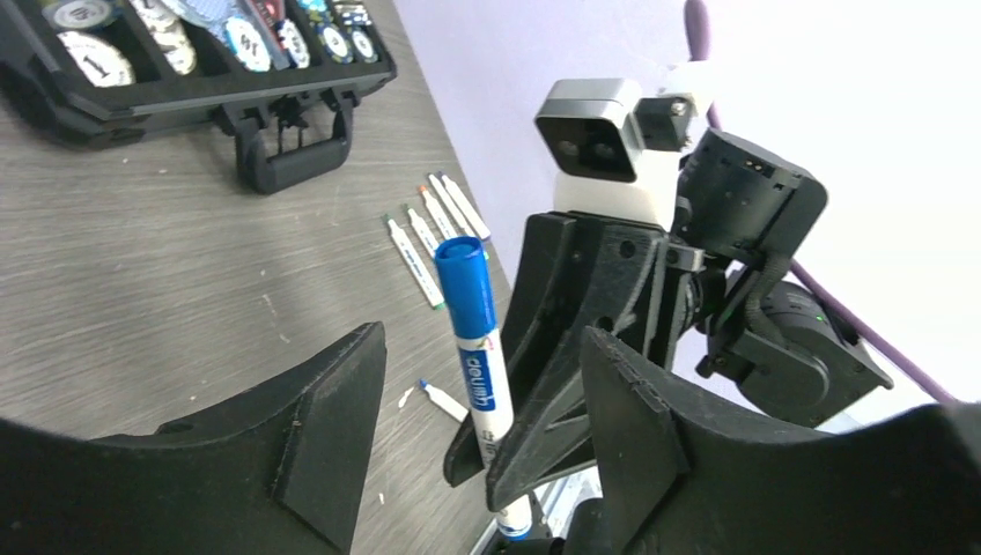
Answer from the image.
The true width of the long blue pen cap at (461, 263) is 0.015 meters.
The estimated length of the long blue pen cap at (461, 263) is 0.033 meters.
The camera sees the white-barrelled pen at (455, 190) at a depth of 0.642 meters.
